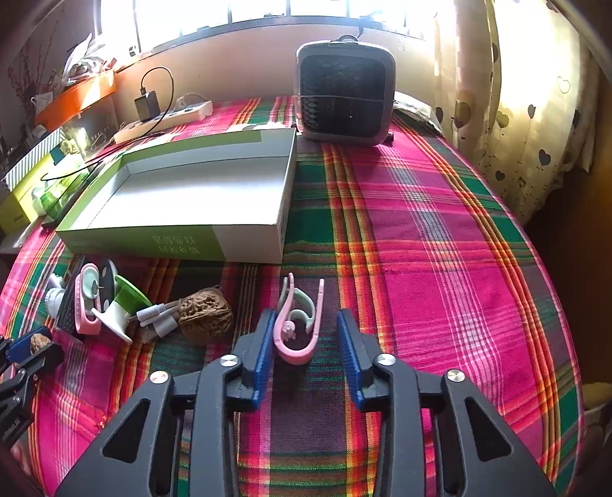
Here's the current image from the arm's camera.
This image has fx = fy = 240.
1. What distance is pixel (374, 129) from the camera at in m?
It's 0.233m away.
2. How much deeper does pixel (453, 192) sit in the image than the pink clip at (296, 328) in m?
Around 0.085m, I think.
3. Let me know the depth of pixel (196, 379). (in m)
Approximately 0.070m.
